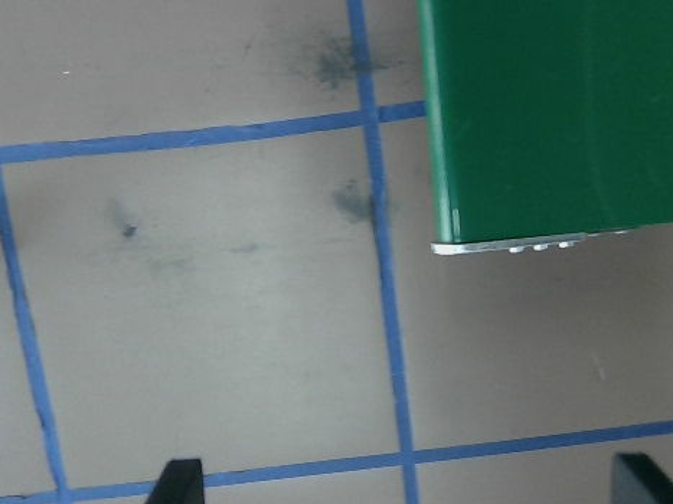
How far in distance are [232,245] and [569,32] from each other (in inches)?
9.49

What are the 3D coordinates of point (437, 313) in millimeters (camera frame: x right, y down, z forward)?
(68, 41, 449)

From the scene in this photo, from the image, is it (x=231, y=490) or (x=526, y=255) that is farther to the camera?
(x=231, y=490)

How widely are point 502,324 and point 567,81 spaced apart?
0.569 ft

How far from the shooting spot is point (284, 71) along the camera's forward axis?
0.417m

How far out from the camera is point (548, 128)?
355mm

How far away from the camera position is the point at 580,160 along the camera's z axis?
0.358 m

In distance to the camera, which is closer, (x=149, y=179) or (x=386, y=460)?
(x=149, y=179)

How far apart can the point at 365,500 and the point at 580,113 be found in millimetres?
300

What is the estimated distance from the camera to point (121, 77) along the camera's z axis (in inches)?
16.43

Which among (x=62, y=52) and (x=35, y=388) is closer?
(x=62, y=52)

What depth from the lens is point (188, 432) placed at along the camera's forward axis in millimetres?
466

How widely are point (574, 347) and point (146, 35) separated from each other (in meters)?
0.348

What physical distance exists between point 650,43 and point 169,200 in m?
0.299

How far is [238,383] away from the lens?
0.459 m

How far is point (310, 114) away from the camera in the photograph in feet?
1.386

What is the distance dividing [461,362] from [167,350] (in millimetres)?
199

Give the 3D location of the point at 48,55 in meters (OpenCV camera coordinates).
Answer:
(-0.179, -0.123, 0.415)

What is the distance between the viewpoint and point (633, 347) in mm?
455

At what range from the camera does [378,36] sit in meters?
0.413

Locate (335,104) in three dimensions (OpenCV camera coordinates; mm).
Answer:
(-1, -94, 421)
